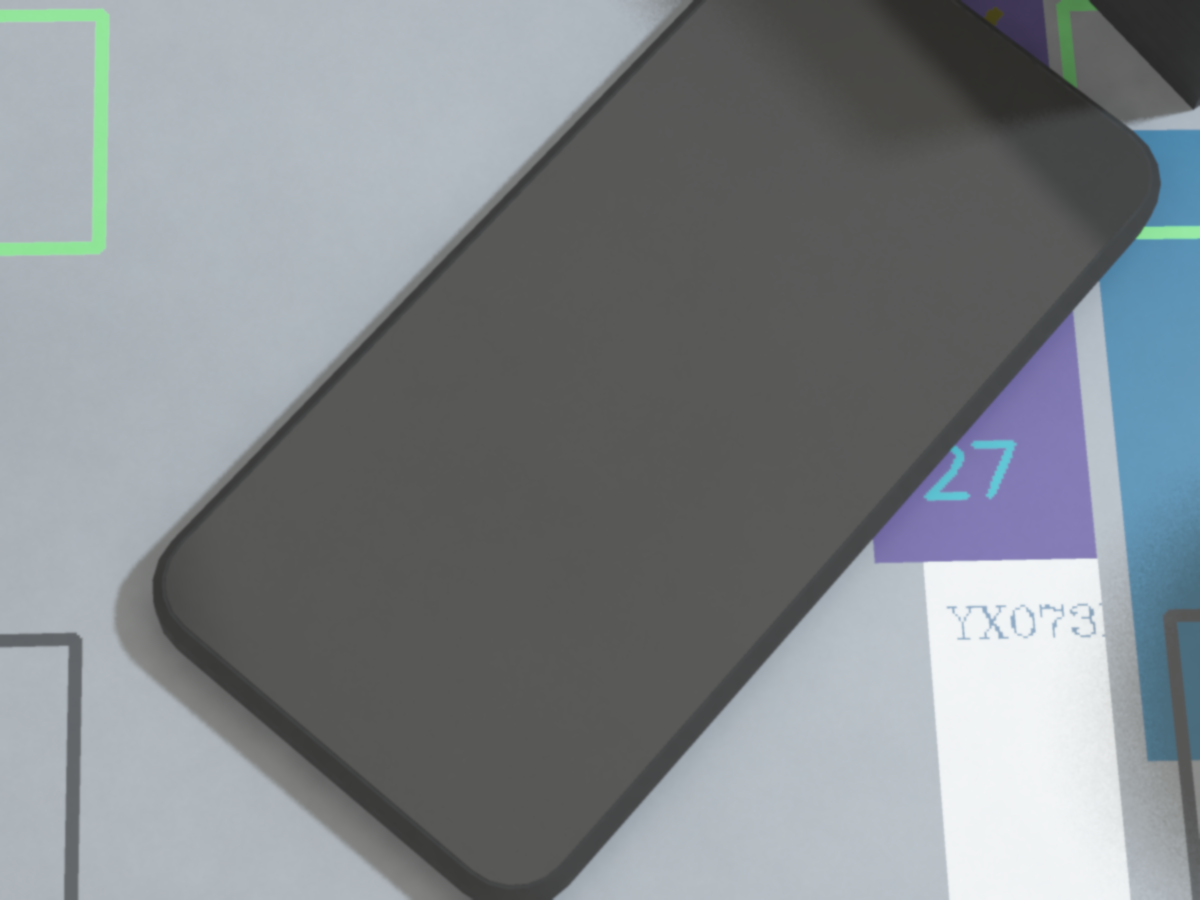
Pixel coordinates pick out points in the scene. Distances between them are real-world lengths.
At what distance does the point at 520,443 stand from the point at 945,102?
84 millimetres

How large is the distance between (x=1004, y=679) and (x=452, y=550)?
0.081m

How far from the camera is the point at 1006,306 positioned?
0.492 meters

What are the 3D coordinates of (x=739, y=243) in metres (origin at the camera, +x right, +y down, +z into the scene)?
(0.020, -0.030, 0.493)

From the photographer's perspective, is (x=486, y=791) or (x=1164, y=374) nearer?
(x=486, y=791)

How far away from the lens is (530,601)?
47.2 centimetres

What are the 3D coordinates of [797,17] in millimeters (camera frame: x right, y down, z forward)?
(30, -65, 507)

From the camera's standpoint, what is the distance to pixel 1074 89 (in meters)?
0.506

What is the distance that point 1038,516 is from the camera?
489 millimetres

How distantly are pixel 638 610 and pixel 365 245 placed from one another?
0.072 meters

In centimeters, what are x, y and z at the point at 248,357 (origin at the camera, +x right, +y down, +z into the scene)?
(-5.1, -1.4, 49.2)

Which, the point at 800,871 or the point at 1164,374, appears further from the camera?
the point at 1164,374

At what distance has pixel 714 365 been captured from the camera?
486mm

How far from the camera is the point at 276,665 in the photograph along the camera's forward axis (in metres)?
0.466

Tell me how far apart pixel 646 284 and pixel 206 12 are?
0.268 feet

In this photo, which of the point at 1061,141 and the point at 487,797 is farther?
the point at 1061,141

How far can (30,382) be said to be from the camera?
0.488 m

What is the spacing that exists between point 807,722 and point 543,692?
39 millimetres

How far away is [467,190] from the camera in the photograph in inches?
19.81

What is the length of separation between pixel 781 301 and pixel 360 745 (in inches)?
3.55

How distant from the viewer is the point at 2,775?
1.533 feet
